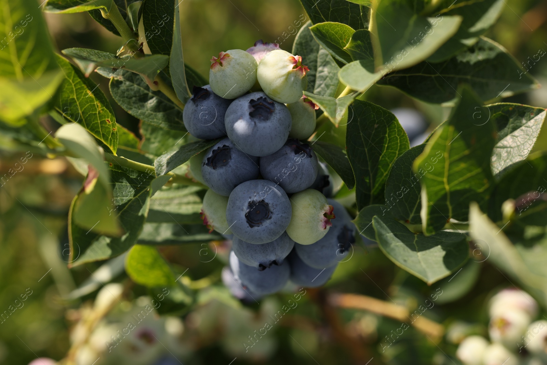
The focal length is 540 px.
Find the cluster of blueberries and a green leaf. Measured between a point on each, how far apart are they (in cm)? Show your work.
Cluster of blueberries: pixel (266, 174), depth ≈ 13.2 cm
Green leaf: pixel (466, 70), depth ≈ 13.8 cm
Gap across the image ≈ 5.7 cm
Depth gap = 13.8 - 13.2 = 0.6 cm
Straight-line distance = √(gap across the image² + depth gap²) = √(5.7² + 0.6²) = 5.7 cm
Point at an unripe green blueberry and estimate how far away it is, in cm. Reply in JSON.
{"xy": [309, 217], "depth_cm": 13.2}
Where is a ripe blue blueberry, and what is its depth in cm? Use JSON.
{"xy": [257, 124], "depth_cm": 12.3}
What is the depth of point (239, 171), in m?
0.131
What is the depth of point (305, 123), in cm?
13.5
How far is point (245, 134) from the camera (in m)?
0.124
